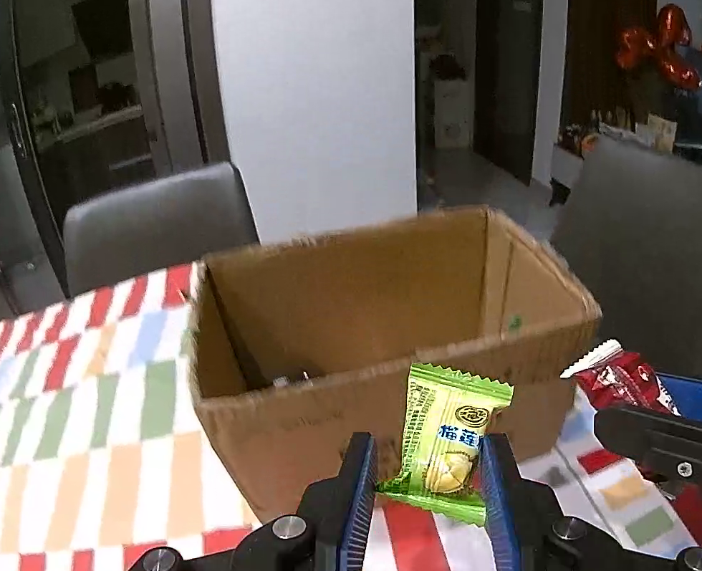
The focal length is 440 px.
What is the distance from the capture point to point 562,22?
1.913 m

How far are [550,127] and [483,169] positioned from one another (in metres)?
0.776

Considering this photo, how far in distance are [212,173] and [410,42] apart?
0.837m

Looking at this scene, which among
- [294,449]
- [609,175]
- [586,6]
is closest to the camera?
[294,449]

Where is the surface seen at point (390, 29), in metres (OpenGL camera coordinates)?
(0.087, 0.780, -1.176)

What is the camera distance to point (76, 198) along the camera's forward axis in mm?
2987

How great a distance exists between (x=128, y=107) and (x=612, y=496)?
353.0cm

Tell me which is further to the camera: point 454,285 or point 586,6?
point 586,6

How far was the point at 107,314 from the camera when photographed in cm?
56.5

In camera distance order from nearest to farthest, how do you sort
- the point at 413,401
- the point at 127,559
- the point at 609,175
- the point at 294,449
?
the point at 413,401
the point at 294,449
the point at 127,559
the point at 609,175

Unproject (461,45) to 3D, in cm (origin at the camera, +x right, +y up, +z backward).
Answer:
(81.1, 199.3, -315.3)

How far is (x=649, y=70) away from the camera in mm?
1893

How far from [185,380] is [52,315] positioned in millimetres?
350

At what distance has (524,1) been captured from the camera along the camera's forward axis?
226.9 centimetres

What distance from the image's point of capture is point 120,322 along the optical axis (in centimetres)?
54.4

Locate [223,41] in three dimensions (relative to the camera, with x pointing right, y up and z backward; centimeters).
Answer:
(-39.6, 70.8, -110.9)

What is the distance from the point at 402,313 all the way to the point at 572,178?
216.0 cm

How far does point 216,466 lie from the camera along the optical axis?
0.339 metres

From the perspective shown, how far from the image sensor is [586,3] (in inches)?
69.76

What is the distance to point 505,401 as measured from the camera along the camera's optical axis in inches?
4.59

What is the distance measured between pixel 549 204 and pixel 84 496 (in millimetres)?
2674

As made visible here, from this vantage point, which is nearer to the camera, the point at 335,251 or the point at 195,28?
the point at 335,251

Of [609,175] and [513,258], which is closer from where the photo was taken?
[513,258]
